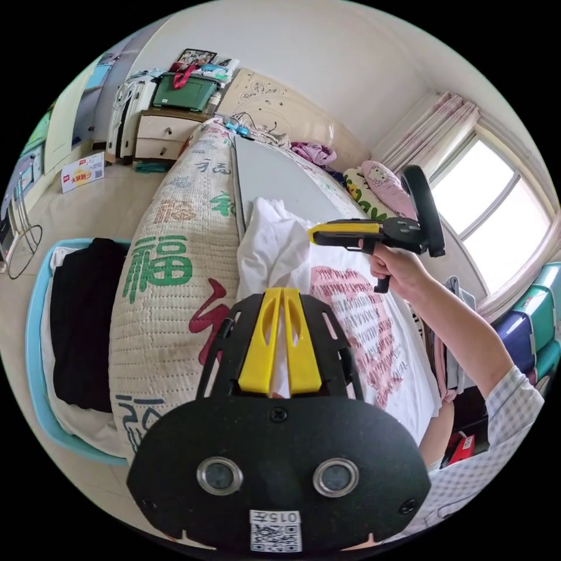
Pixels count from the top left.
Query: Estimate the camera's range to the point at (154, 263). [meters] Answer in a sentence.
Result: In camera coordinates, the point at (154, 263) has a depth of 0.168 meters.
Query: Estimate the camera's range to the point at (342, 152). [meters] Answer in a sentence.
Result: In camera coordinates, the point at (342, 152) has a depth of 1.580 meters.
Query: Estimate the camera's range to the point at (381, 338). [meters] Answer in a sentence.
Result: In camera coordinates, the point at (381, 338) has a depth of 0.284 meters.
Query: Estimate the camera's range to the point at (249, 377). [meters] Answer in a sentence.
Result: In camera coordinates, the point at (249, 377) has a depth of 0.062 meters.
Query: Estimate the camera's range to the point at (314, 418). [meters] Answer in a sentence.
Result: In camera coordinates, the point at (314, 418) has a depth of 0.044 meters.
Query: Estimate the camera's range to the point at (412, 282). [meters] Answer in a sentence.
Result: In camera coordinates, the point at (412, 282) has a depth of 0.175 meters.
